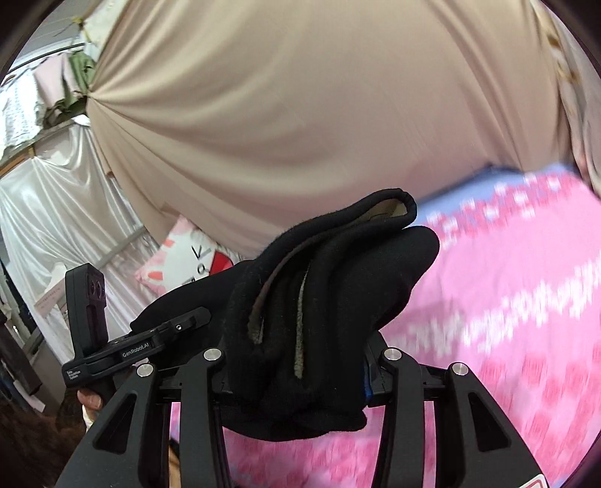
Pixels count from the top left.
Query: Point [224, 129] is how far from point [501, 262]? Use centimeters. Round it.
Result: roughly 64 centimeters
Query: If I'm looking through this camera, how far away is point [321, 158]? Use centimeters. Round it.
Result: roughly 49 centimeters
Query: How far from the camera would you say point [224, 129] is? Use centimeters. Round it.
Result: roughly 49 centimeters
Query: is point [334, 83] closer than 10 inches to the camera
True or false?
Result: false
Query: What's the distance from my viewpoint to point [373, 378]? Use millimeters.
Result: roughly 71 millimeters
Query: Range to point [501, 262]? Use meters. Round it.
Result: roughly 0.27 meters
